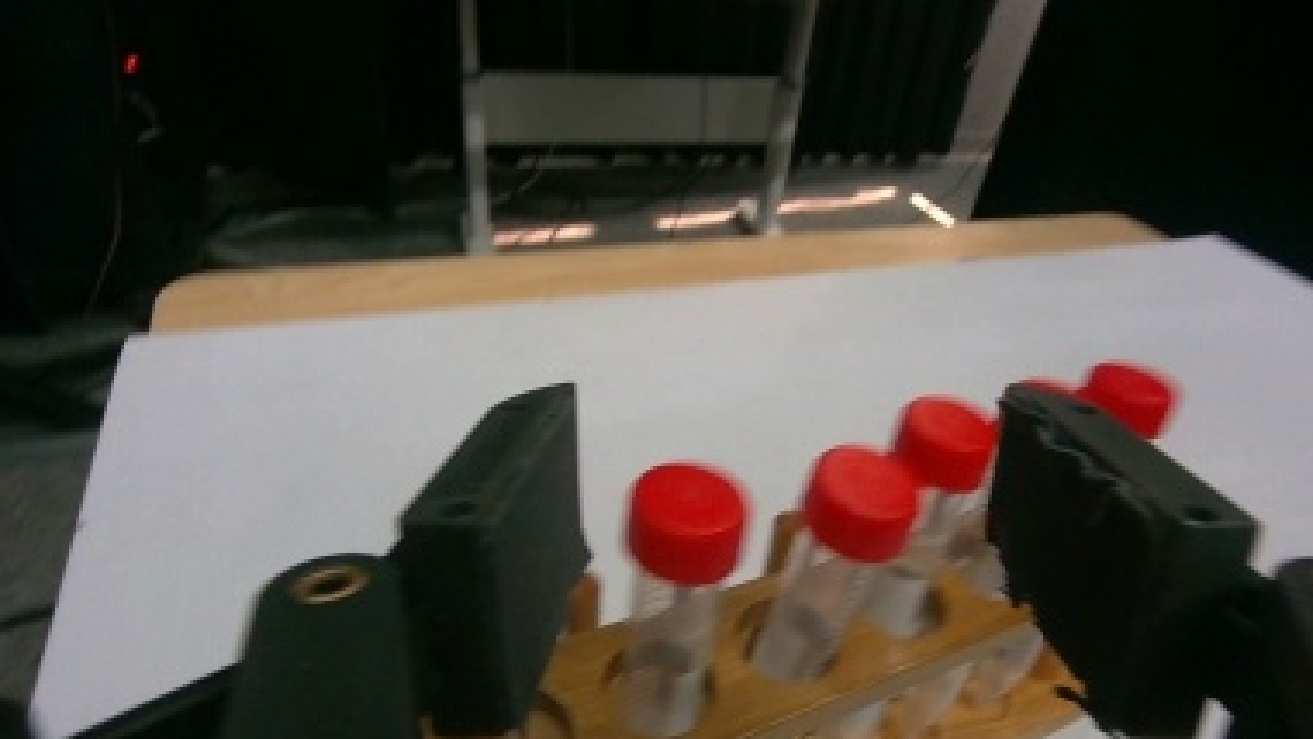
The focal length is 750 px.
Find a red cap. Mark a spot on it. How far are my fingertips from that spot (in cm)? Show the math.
Where the fingertips would meet: at (783, 465), depth ≈ 11.4 cm
Red cap: at (685, 519), depth ≈ 12.1 cm
Ahead = object depth - fingertip depth = 12.1 - 11.4 = 0.7 cm
Right of the fingertips ≈ -1.5 cm
Down from the fingertips ≈ 0.9 cm
Total distance = √(ahead² + right² + down²) = √(0.7² + (-1.5)² + 0.9²) = 1.9 cm
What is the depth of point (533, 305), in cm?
42.1
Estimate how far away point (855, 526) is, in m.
0.130
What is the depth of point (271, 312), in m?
0.413
